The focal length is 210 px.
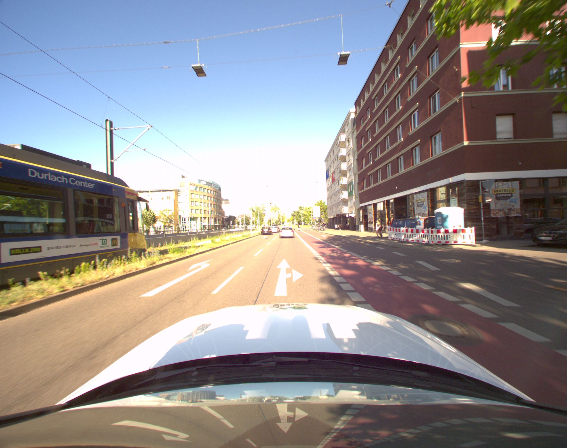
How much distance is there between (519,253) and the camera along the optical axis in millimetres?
9101

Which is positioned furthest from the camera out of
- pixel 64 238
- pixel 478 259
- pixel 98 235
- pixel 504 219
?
pixel 504 219

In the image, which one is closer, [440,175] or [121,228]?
[121,228]

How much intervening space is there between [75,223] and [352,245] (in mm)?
14439

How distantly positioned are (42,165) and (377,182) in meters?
28.3

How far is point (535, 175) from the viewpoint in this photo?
44.1ft

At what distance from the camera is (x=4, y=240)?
441 centimetres

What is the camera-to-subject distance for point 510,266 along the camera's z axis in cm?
683

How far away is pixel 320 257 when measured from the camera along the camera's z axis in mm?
9839

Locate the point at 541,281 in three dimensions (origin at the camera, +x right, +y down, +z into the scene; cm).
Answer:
(639, 145, 532)

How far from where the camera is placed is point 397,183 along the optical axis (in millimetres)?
22120

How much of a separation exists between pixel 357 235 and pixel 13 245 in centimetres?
2488

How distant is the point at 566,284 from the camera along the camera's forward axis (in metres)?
5.10

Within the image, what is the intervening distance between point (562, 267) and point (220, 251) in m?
13.9

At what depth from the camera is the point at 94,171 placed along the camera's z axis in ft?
22.6

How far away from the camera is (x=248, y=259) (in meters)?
9.23

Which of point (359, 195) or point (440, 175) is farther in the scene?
point (359, 195)

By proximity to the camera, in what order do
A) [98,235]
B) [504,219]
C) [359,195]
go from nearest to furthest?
[98,235]
[504,219]
[359,195]

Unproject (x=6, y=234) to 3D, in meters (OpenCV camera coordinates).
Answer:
(-6.00, 0.24, 4.53)

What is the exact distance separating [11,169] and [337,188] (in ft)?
163

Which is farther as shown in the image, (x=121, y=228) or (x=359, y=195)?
(x=359, y=195)

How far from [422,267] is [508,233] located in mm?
11896

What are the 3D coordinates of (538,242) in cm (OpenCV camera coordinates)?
(1274, 97, 1078)
